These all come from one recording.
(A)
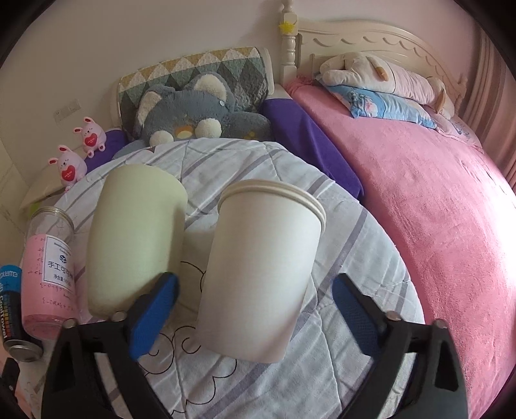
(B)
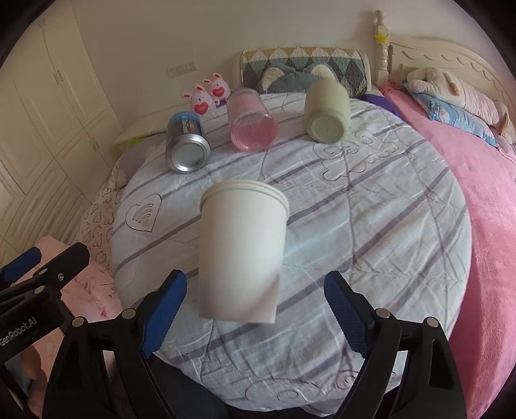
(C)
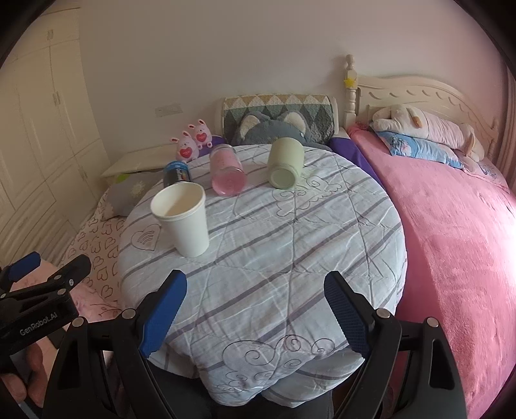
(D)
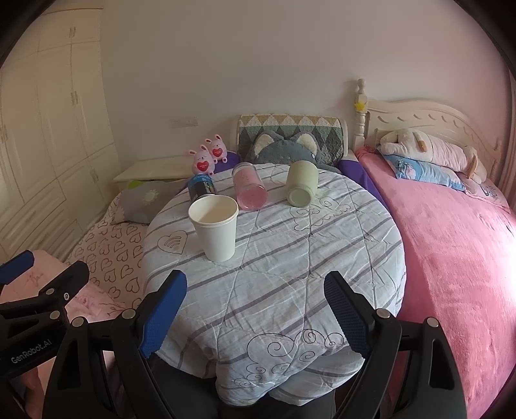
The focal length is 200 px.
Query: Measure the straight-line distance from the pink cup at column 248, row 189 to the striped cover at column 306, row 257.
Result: 18.9 cm.
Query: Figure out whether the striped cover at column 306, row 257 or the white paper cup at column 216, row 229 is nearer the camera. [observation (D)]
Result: The white paper cup.
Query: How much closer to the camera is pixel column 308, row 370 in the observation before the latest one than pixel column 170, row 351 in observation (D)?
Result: 8.1 cm.
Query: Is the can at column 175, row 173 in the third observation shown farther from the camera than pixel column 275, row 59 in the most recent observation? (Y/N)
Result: N.
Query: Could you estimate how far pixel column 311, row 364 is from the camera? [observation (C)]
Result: 23.7 cm.
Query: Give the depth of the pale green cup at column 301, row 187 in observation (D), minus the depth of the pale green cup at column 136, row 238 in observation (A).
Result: 30.9 cm.
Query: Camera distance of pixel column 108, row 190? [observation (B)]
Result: 115.9 cm.
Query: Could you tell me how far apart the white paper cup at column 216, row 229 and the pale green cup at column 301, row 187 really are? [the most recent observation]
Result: 22.4 cm.
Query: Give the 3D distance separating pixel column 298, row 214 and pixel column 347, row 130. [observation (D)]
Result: 115.8 cm.
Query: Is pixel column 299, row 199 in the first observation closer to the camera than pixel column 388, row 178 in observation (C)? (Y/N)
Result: Y.
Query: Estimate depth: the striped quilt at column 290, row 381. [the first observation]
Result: 10.2 cm.
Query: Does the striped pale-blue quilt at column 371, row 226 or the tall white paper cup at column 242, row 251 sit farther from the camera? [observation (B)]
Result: The striped pale-blue quilt.
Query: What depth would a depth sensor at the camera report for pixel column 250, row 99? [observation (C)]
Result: 109.8 cm.
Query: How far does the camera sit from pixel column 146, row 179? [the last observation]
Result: 137.5 cm.
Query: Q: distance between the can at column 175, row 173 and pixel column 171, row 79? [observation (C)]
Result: 133.1 cm.
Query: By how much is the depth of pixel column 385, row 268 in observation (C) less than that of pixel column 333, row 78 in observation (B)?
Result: 48.6 cm.
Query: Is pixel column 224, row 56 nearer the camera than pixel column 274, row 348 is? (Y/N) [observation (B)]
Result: N.
